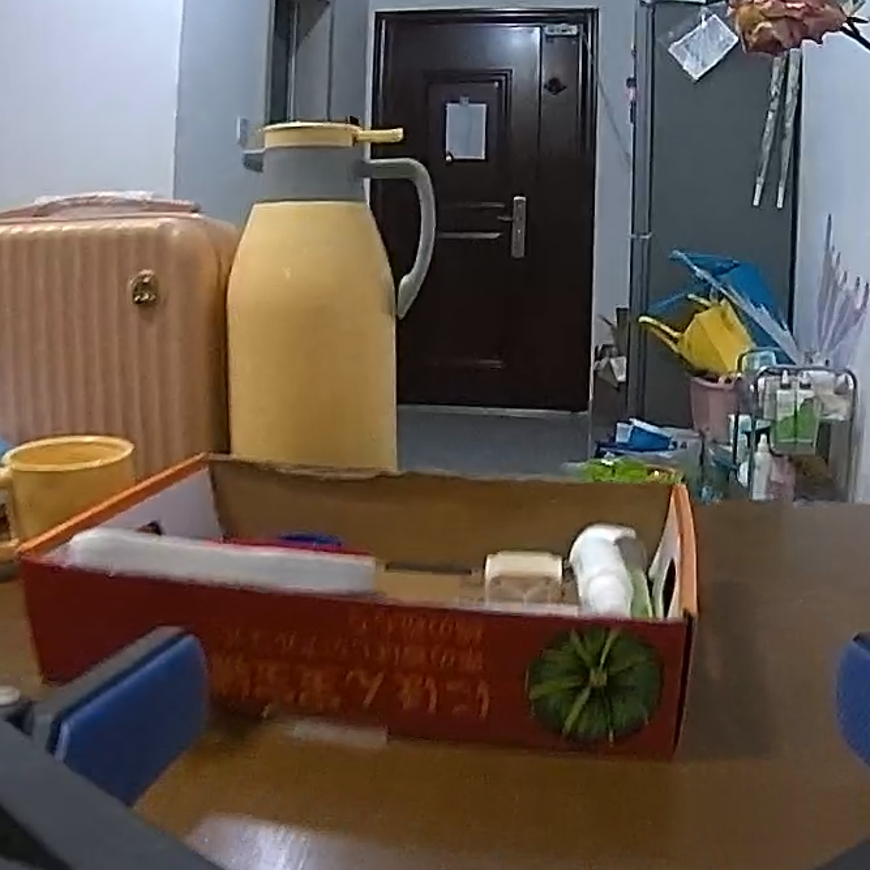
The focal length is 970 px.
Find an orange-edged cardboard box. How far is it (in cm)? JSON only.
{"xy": [408, 655], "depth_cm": 41.2}
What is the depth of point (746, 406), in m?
2.438
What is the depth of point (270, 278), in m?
0.732
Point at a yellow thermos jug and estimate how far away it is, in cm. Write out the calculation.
Location: (315, 308)
Edge pixels: (230, 280), (409, 306)
Size in pixels = √((409 - 230)² + (306 - 280)²) = 181 px
Real size ≈ 14.7 cm
Distance from the camera = focal length · real size / size in pixels = 970 · 14.7 / 181 = 78.8 cm
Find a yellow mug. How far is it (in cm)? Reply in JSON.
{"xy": [54, 479], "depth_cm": 58.7}
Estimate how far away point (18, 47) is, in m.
2.850
